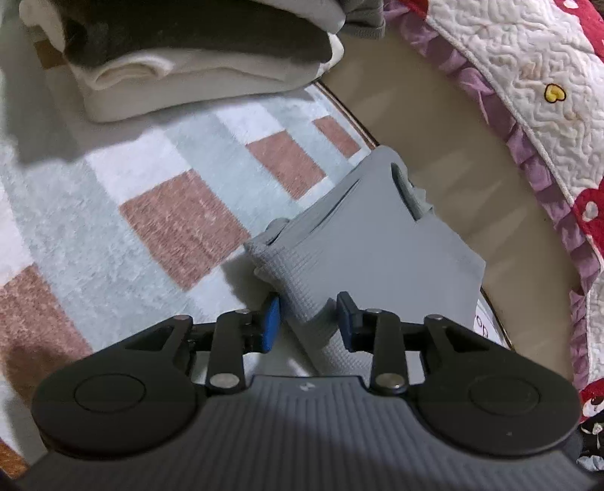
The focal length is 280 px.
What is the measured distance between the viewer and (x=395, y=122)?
1.389 feet

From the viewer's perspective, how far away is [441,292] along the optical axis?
279 mm

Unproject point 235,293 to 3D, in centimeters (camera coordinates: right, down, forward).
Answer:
(-4.4, 3.7, 17.5)

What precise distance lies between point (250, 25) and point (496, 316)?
62.5cm

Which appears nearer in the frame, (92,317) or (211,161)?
(92,317)

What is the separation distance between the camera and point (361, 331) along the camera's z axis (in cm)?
10.4

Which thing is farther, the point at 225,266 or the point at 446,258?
the point at 446,258

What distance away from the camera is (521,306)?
1.409 feet

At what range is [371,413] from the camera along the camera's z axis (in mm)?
51

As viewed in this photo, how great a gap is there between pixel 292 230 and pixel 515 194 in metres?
0.415

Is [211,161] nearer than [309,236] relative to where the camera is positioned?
No

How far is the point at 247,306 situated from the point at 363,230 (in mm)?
105

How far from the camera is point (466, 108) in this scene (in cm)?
35.2

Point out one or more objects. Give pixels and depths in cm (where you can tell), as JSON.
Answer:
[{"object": "folded grey garment", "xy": [362, 241], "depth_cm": 21.0}, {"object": "tan floor", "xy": [446, 136], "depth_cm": 39.1}, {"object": "white quilt", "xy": [529, 76]}, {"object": "fluffy rug", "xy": [125, 211], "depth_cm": 15.1}]

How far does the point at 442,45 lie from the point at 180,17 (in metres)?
0.369

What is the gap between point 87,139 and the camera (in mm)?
149

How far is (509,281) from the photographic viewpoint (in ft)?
1.404

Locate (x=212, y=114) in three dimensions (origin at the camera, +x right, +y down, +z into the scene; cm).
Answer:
(-8.6, -11.4, 24.0)
